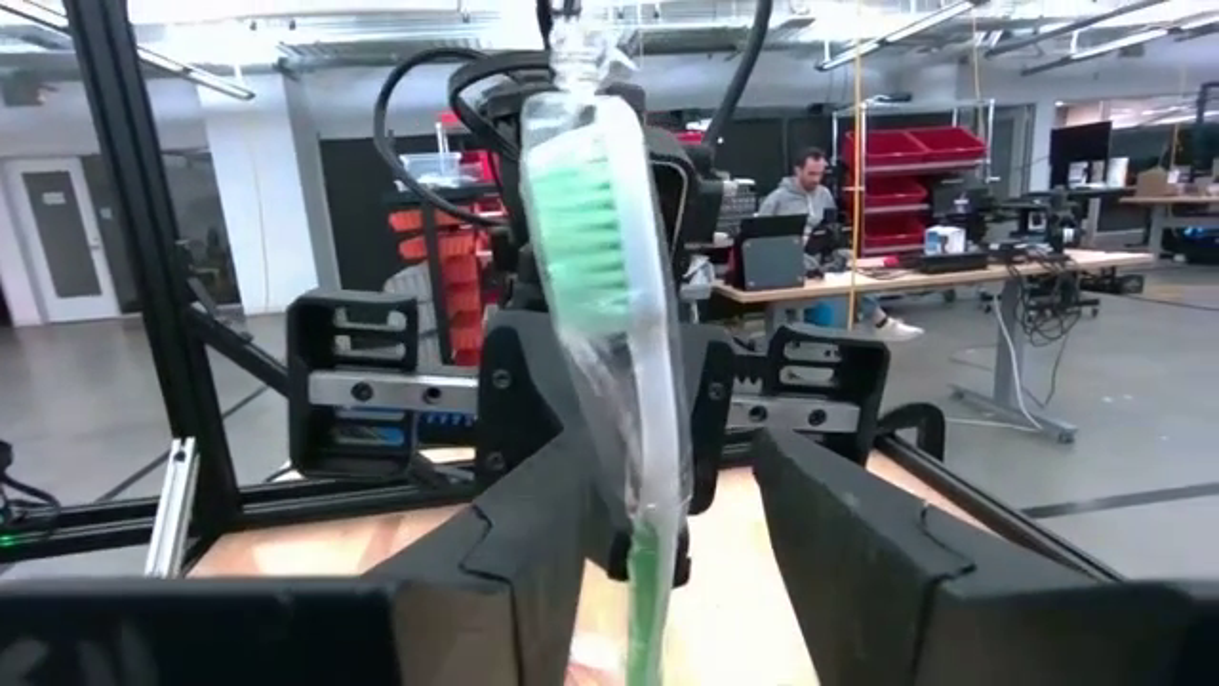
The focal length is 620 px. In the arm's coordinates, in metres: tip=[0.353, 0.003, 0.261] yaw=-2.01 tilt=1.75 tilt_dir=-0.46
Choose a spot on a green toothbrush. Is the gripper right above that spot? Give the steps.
Green toothbrush: at (608, 267)
Going straight down, the gripper lands at: (677, 534)
Gap right in the picture ≈ -0.008 m
Gap up in the picture ≈ -0.013 m, after correcting for the viewing angle (in raw pixels, the point is above the landing spot)
Picture right, in the arm's axes = (cos(yaw), sin(yaw)) = (cos(-2.01), sin(-2.01)) = (-0.425, -0.905)
Picture up, in the arm's axes = (-sin(yaw), cos(yaw)) = (0.905, -0.425)
Move = gap right · picture right + gap up · picture up = -0.008 · (-0.425, -0.905) + (-0.013) · (0.905, -0.425) = (-0.008, 0.013) m
Target = tip + move = (0.353, 0.003) + (-0.008, 0.013) = (0.345, 0.016) m
Length of the move = √((-0.008)² + 0.013²) = 0.015 m
Lined up (within 0.02 m)? 0.015 < 0.02, so yes
